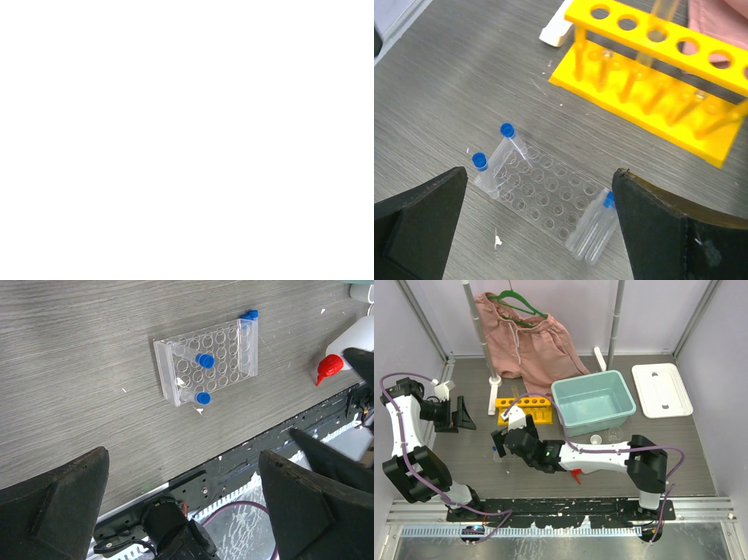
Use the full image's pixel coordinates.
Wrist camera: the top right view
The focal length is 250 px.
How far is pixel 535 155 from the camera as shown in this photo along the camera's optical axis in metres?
0.32

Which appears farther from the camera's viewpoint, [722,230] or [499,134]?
[499,134]

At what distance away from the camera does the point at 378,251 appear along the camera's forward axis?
0.07 m

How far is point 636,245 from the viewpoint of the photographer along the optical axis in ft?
0.37

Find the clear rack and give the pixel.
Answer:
(546, 198)

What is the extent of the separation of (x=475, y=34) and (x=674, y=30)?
0.28 m

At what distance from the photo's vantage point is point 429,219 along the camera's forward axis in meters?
0.10

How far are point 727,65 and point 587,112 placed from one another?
0.15 m

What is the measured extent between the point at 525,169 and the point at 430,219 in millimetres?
214

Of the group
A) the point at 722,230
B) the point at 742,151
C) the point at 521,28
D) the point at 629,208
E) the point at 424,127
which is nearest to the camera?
the point at 722,230

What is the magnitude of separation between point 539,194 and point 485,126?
0.12 m

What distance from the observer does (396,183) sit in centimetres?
31.7

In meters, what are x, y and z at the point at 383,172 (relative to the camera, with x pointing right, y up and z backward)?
(-0.240, -0.044, -0.322)

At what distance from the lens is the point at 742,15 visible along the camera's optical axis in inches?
13.23

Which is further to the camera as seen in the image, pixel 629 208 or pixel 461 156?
pixel 461 156

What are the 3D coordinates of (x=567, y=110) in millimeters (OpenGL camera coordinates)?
(8, 40, -338)

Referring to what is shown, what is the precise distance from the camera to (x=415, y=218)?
0.287ft

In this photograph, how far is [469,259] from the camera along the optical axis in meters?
0.29
